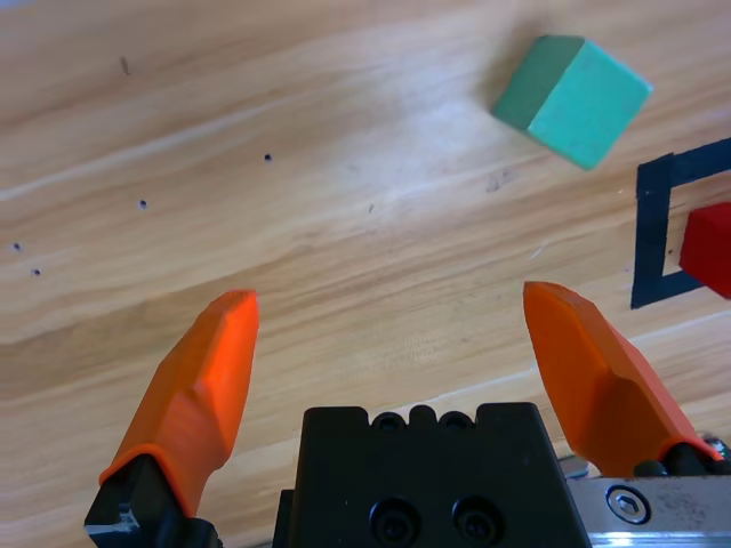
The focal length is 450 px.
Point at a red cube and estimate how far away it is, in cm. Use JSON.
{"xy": [711, 250], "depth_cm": 25.5}
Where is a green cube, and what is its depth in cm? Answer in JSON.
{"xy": [571, 96], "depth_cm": 18.1}
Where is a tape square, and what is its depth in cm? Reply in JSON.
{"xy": [653, 234], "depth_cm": 27.0}
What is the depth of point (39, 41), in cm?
18.4
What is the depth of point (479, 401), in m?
0.326
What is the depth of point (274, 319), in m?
0.268
